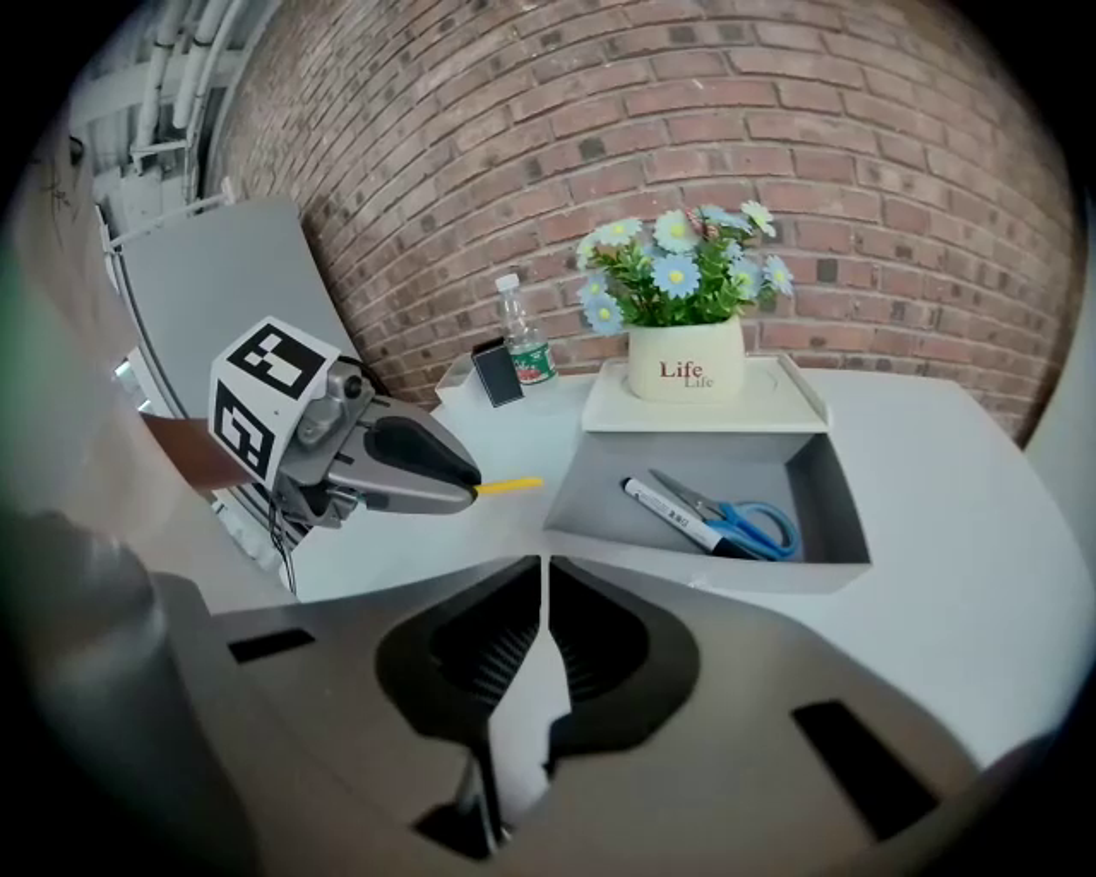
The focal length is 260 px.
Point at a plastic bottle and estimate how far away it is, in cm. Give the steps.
Pixel: (531, 355)
Edge pixels: (503, 276), (541, 382)
Span in pixels = √((541 − 503)² + (382 − 276)²) = 113 px
Actual span ≈ 17.0 cm
Depth = focal length × actual span / span in pixels = 260 × 17.0 / 113 = 39.1 cm
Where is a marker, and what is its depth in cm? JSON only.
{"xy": [668, 509], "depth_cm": 21.2}
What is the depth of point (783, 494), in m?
0.198
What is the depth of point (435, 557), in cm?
26.7
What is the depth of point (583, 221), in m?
0.369
